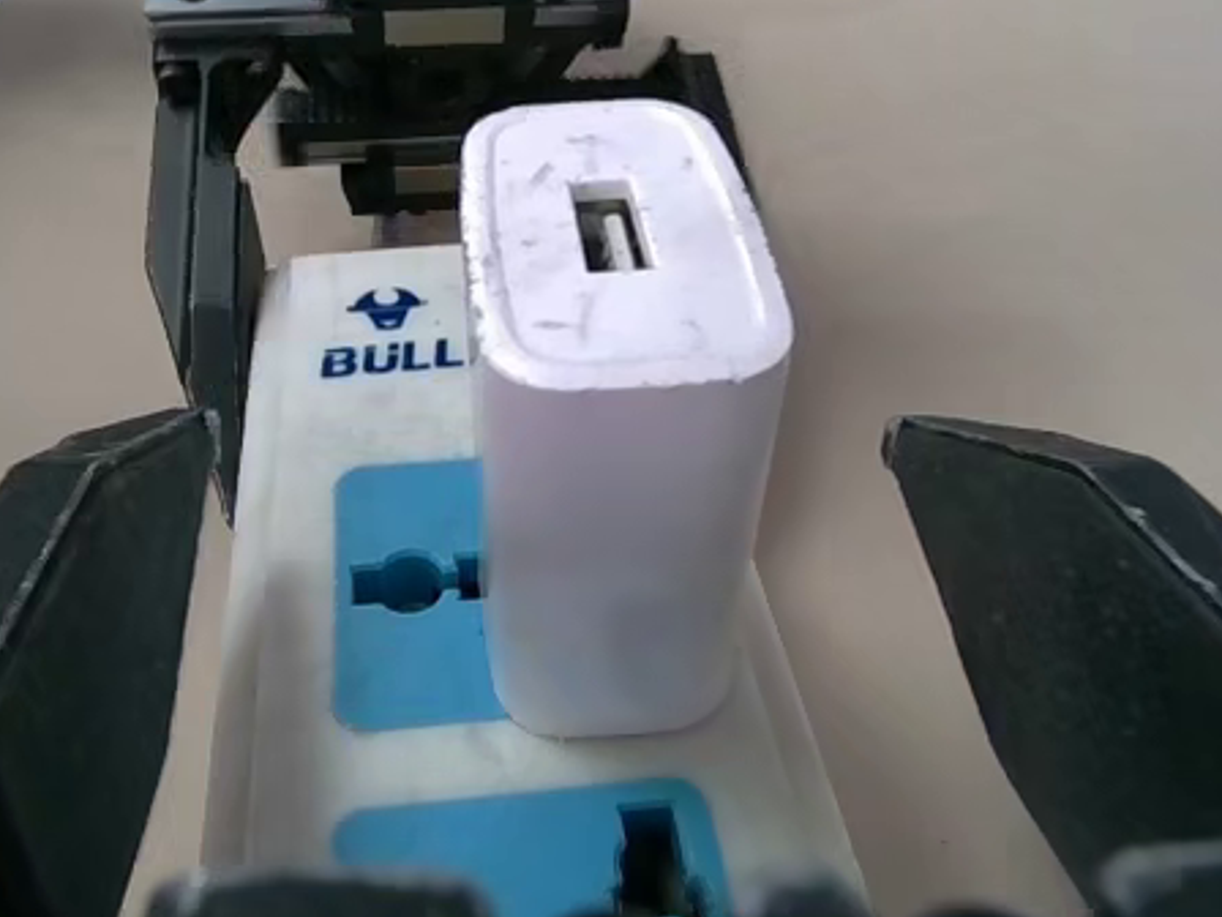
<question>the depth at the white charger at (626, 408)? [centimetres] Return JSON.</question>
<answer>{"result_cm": 7.7}</answer>
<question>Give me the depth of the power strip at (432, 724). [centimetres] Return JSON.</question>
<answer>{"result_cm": 10.1}</answer>
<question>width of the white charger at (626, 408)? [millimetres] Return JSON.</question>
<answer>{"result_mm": 22}</answer>
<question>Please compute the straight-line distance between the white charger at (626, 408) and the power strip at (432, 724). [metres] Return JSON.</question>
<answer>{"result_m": 0.042}</answer>
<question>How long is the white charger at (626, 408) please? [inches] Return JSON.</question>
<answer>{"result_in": 2.3}</answer>
